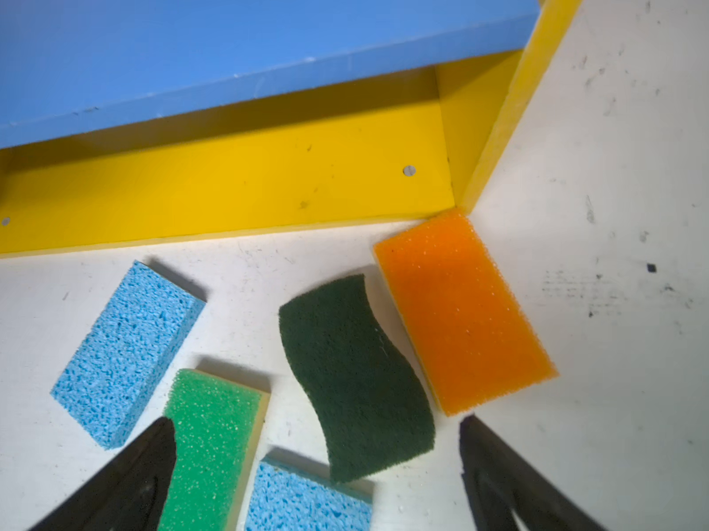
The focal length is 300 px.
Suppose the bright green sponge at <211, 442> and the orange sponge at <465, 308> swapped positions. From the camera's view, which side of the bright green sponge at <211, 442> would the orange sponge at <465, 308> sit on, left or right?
left
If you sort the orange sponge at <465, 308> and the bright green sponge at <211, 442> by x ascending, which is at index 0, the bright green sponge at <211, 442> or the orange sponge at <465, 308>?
the bright green sponge
